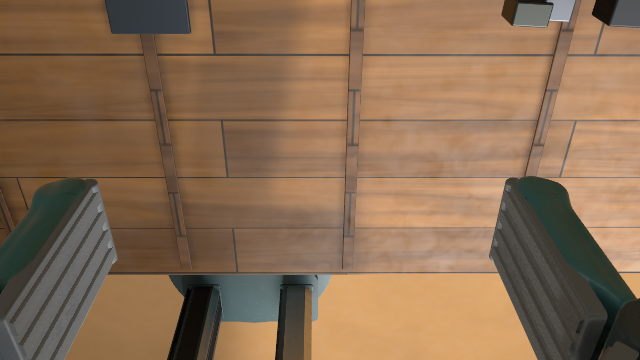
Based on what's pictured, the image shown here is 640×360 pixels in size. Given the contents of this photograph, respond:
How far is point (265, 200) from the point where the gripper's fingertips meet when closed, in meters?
0.572

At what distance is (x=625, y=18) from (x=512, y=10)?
0.080m

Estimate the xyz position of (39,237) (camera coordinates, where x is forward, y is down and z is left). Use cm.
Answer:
(10.9, 1.2, 5.6)

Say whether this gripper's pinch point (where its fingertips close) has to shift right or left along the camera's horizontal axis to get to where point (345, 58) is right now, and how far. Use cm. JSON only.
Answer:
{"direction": "right", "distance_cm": 3.2}

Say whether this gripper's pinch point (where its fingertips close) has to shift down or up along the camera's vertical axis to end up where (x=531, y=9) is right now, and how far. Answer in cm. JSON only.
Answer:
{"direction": "up", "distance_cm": 14.3}

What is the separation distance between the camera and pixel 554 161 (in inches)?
26.59

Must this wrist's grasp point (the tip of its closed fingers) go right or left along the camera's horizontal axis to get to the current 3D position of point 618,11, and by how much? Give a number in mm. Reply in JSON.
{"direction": "right", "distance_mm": 217}

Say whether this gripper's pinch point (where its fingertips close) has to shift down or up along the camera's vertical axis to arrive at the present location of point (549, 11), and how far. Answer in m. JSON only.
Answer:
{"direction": "up", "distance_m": 0.141}

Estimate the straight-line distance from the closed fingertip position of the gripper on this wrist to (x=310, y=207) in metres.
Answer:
0.575

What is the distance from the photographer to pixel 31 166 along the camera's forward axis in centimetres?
67.5

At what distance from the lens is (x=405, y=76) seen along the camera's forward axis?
614 millimetres

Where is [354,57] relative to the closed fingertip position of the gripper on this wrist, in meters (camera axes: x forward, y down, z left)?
(0.460, -0.144, -0.042)

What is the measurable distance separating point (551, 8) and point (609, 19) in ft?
0.155

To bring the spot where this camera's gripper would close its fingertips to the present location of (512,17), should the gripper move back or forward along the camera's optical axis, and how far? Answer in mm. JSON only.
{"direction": "forward", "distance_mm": 295}

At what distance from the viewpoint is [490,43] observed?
594 millimetres

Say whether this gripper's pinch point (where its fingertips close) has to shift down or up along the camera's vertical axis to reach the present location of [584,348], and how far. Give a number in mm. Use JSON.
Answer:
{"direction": "down", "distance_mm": 21}

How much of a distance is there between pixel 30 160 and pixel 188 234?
21.4cm

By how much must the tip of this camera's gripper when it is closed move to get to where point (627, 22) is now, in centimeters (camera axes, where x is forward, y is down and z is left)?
(25.6, -12.3, -22.6)

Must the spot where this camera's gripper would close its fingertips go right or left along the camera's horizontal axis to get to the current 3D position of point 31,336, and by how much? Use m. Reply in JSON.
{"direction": "left", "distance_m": 0.049}

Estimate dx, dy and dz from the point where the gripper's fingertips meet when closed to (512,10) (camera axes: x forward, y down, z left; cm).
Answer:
(29.5, -14.4, -15.7)
